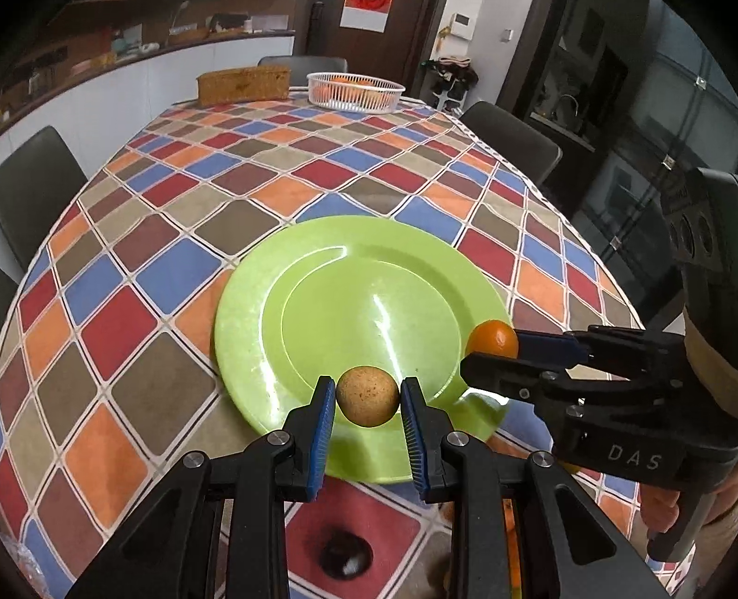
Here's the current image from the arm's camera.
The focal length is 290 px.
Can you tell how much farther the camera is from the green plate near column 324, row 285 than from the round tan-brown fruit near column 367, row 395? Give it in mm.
108 mm

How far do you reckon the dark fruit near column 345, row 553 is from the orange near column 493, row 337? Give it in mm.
135 mm

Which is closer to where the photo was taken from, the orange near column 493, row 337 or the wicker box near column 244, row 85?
The orange

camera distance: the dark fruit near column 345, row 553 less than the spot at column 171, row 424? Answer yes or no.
Yes

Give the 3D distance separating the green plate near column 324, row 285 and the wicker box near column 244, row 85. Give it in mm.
695 mm

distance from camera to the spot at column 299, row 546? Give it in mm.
109 mm

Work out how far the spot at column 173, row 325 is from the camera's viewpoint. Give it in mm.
178 mm

